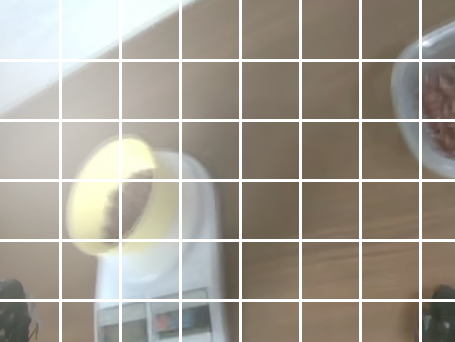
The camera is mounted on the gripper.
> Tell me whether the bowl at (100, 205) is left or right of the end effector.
left
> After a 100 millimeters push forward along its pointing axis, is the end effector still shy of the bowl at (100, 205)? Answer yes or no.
yes
